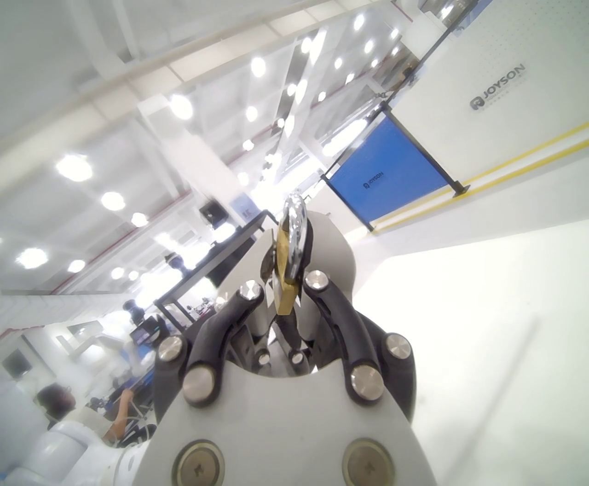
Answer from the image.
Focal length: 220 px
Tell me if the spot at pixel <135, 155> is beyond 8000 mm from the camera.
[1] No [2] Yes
[1] No
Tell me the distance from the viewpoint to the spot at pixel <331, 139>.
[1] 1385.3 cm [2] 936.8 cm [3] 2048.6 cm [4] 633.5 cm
[4] 633.5 cm
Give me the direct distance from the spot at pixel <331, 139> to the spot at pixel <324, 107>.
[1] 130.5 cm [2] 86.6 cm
[2] 86.6 cm
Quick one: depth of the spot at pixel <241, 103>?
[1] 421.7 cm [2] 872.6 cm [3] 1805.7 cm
[1] 421.7 cm
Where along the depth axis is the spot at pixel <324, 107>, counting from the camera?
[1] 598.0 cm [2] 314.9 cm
[1] 598.0 cm
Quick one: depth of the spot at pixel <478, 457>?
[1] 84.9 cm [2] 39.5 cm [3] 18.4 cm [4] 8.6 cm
[3] 18.4 cm
